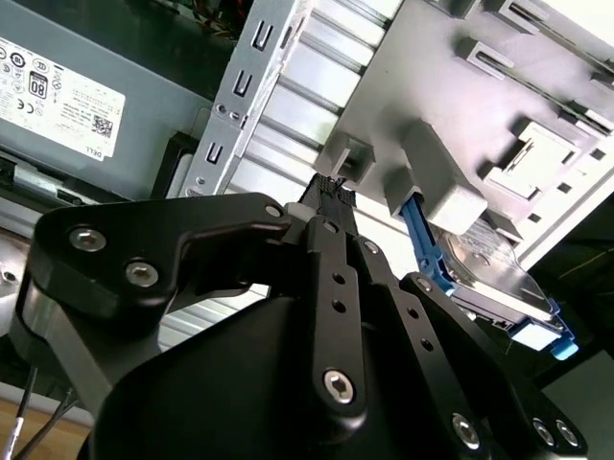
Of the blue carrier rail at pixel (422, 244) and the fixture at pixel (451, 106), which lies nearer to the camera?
The blue carrier rail
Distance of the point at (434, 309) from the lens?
110 mm
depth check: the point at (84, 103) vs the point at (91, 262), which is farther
The point at (84, 103)
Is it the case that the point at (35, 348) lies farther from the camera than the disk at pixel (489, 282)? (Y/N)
N
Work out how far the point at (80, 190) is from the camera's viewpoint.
212 mm
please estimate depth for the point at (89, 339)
66 mm
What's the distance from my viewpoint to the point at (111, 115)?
196 mm
